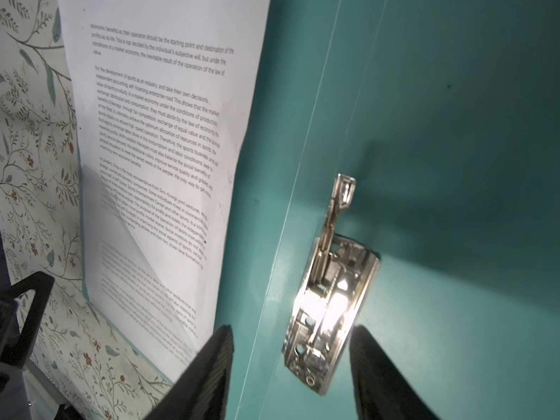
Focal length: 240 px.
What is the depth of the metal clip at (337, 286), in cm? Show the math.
Real size ≈ 3.4 cm
Edges: (304, 275), (364, 296)
Apparent size = sqrt((364 - 304)^2 + (296 - 275)^2) = 64 px
Distance from the camera = focal length * real size / apparent size = 240 * 3.4 / 64 = 12.8 cm
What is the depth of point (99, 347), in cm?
29.8
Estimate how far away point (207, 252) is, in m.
0.175
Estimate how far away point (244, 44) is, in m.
0.134
